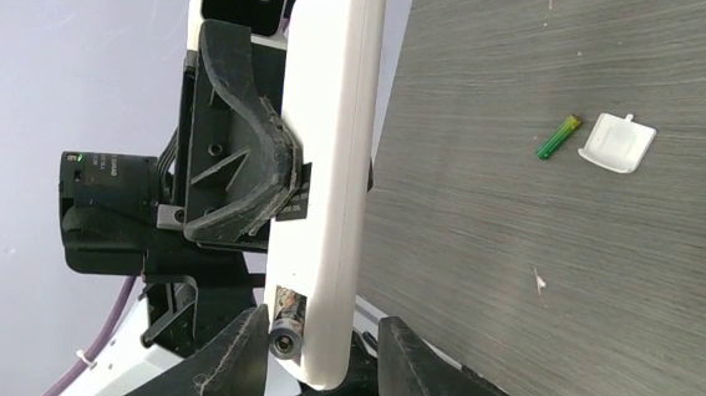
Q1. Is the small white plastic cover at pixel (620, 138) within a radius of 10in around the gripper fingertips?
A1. no

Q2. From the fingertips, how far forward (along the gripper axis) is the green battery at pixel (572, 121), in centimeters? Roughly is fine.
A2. 28cm along the approach axis.

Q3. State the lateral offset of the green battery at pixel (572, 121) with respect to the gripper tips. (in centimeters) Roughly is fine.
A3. Estimate: 19cm right.

